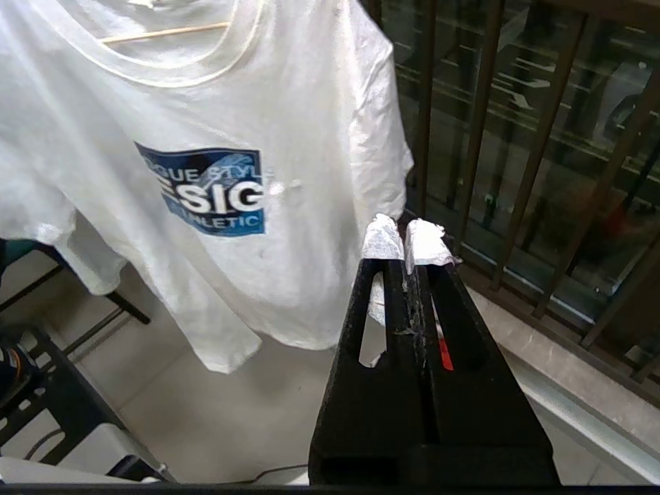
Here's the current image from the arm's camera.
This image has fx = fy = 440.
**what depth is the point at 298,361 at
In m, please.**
1.493 metres

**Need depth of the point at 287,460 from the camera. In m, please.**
1.291 metres

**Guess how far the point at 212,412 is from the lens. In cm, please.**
141.1 centimetres

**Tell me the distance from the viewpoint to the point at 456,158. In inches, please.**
39.5 inches

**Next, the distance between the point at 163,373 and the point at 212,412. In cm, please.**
22.4 centimetres

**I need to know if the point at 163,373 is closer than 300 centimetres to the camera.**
yep

